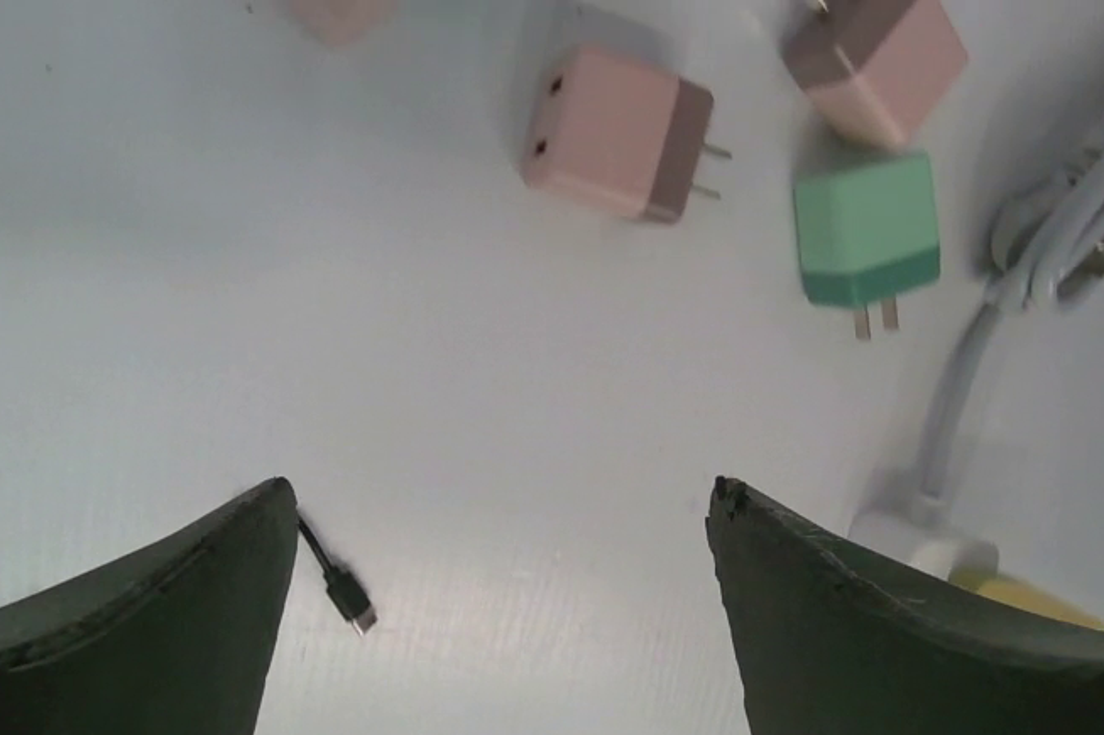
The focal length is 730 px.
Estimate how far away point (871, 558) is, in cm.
9.9
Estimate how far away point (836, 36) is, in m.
0.223
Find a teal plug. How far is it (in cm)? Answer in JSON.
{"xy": [866, 212], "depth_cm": 23.6}
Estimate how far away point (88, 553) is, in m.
0.212
